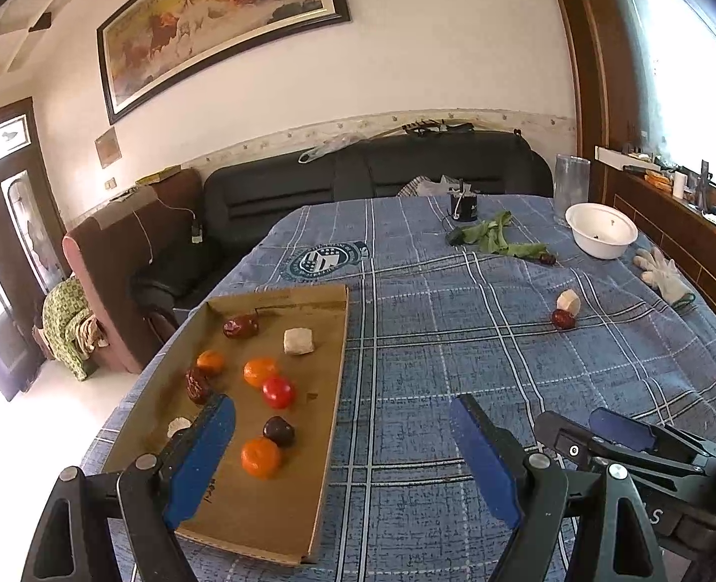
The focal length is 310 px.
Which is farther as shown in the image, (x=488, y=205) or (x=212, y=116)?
(x=212, y=116)

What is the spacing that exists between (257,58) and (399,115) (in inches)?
34.94

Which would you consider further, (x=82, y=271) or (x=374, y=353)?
(x=82, y=271)

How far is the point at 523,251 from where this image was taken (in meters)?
0.44

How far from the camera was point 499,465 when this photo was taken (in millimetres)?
69

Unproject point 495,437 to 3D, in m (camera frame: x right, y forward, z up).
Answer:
(0.043, 0.080, -0.044)

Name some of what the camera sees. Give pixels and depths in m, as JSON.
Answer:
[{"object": "cardboard tray", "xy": [328, 376], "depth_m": 0.295}]

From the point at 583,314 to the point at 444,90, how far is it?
146.6 cm

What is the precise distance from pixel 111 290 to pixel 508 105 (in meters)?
2.20

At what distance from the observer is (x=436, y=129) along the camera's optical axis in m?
1.36

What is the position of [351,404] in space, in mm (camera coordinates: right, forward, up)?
(-5, 265, -102)

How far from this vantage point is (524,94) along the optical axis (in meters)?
1.21

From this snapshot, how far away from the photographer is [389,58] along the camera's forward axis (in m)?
1.25

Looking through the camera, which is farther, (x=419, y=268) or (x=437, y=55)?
(x=437, y=55)

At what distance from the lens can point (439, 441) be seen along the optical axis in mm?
220

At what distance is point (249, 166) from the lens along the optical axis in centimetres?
151.9

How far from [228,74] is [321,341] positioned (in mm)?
1844

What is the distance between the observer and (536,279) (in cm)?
38.0
